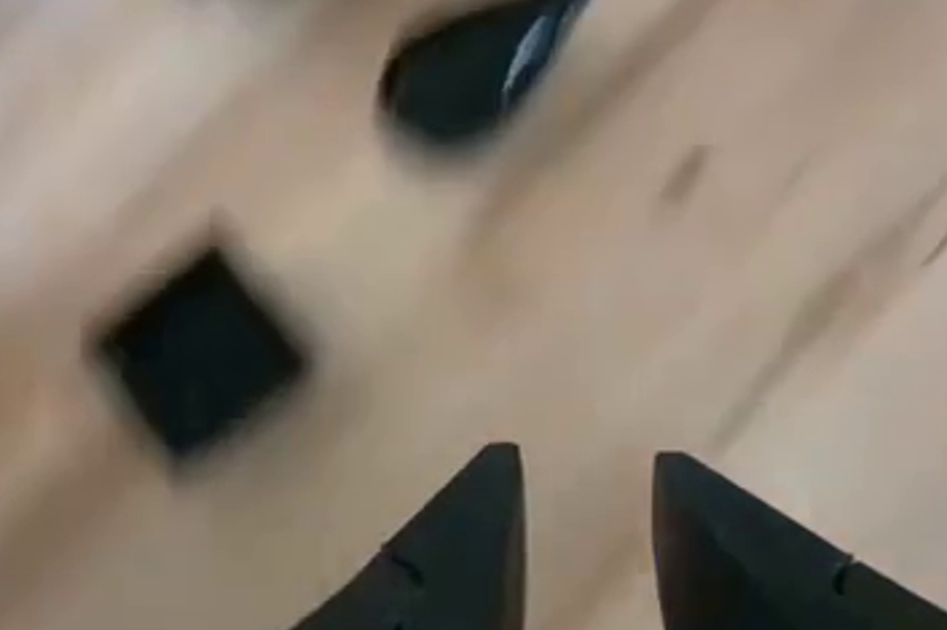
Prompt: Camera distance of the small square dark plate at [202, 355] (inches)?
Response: 11.6 in

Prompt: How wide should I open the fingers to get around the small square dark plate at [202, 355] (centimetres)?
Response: 5.4 cm

